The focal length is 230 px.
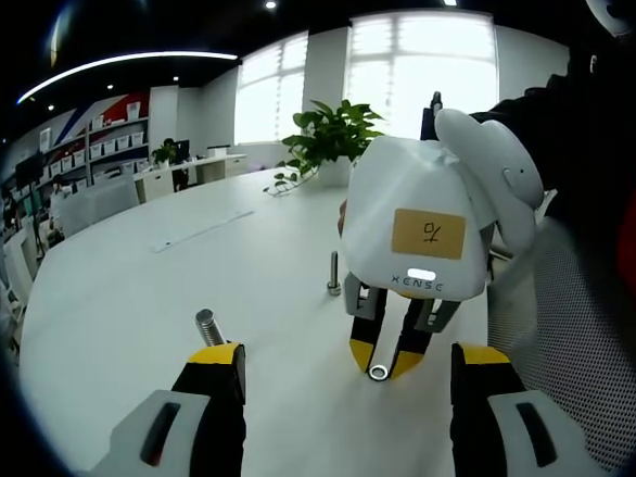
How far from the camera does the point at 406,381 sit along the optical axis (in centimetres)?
17.6

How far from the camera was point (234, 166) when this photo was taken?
311.4cm

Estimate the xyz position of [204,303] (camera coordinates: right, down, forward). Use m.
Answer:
(-0.158, 0.087, 0.280)

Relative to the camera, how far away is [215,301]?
0.940ft

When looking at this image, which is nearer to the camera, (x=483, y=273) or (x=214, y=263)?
(x=483, y=273)

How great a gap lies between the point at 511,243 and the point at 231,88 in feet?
16.343

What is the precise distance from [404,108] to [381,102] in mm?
278

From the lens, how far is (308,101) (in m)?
2.694

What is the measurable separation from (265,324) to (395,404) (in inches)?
6.61

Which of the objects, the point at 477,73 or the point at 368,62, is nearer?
the point at 477,73

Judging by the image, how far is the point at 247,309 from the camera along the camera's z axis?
0.276 meters

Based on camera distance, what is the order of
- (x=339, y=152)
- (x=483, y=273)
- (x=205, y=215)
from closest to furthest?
(x=483, y=273) < (x=205, y=215) < (x=339, y=152)

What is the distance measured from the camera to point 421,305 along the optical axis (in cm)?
14.6

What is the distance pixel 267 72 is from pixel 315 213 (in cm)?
374.5

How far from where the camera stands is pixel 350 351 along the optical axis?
21.7 centimetres

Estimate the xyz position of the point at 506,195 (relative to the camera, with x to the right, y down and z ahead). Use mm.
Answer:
(60, -15, 55)

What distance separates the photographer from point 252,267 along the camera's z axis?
1.204 feet

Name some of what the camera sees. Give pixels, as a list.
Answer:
- silvery metal ring washer (380, 371)
